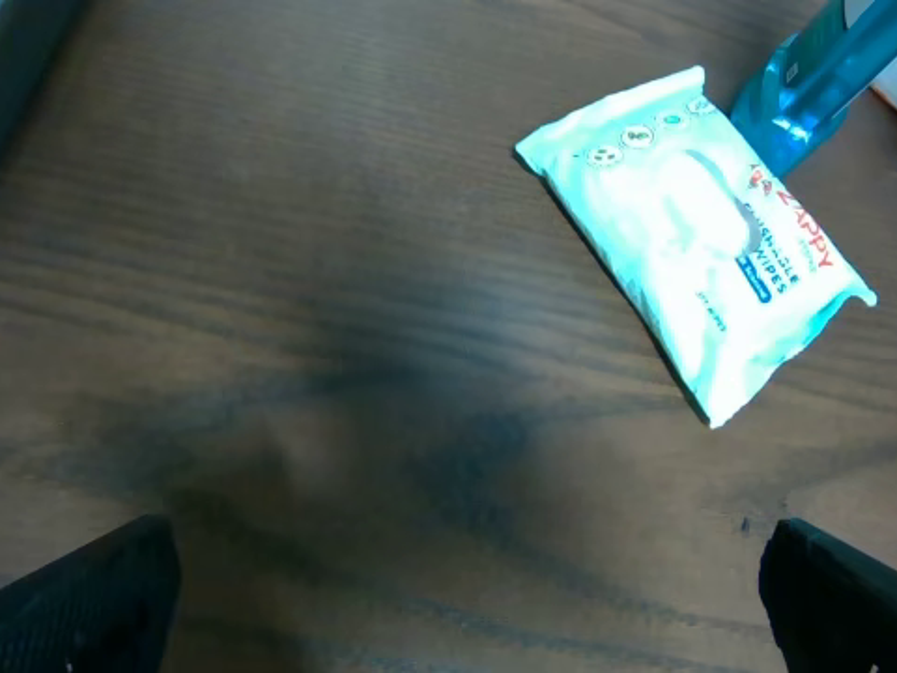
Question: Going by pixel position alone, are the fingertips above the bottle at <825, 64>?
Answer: nope

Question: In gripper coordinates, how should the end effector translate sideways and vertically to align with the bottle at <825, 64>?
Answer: 13.6 centimeters to the right, then 6.5 centimeters up

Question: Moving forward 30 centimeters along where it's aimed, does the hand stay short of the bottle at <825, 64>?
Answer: nope

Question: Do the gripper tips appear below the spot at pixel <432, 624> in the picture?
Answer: nope

